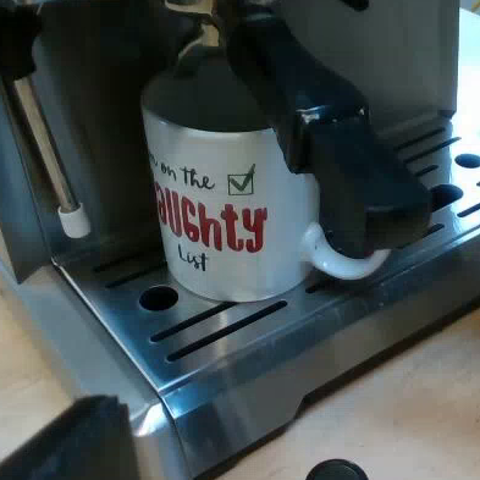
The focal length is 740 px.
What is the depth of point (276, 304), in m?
0.363
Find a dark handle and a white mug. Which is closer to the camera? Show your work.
Dark handle: at (376, 207), depth ≈ 19.1 cm
White mug: at (243, 233), depth ≈ 33.4 cm
Depths: 19.1 < 33.4
Closer: dark handle
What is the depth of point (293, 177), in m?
0.326
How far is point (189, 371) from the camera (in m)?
0.326
